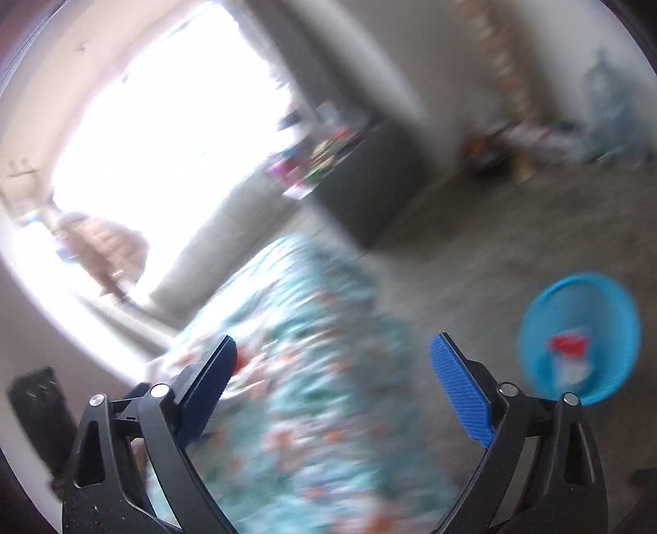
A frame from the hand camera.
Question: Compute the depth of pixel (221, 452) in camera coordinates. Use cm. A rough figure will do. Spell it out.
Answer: twenty-four centimetres

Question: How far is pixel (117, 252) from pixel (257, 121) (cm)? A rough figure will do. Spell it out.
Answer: one hundred sixty-five centimetres

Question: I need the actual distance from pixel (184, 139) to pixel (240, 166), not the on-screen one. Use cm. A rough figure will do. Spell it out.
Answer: sixty-three centimetres

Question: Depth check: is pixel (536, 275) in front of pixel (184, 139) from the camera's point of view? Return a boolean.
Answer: true

